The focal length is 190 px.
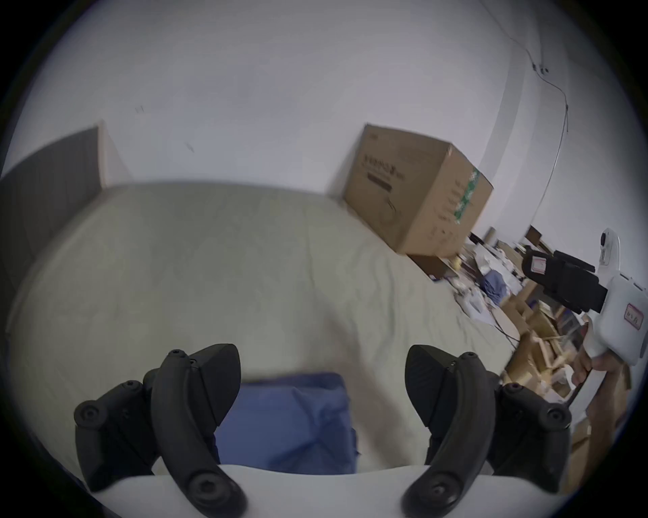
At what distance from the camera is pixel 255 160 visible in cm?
87.7

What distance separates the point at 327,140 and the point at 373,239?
627 millimetres

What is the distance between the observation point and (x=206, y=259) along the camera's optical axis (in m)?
0.415

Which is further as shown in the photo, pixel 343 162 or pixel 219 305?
pixel 343 162

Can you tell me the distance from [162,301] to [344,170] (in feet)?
3.668

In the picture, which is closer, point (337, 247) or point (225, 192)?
point (337, 247)

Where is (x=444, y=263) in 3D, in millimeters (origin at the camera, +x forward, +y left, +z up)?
(871, -621, -17)

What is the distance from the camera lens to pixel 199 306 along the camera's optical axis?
31.4 centimetres

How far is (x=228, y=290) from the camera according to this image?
14.51 inches

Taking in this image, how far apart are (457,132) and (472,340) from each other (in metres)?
1.576

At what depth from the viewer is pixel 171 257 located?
14.84 inches

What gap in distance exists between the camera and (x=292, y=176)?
1011mm

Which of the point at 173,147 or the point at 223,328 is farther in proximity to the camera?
the point at 173,147

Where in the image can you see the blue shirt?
[291,424]

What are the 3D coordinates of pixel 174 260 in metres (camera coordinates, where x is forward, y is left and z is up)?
(0.374, 0.362, -0.001)

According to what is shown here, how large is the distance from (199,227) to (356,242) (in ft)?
1.802

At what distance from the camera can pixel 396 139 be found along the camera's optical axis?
75.0cm

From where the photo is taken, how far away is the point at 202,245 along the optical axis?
44.9cm
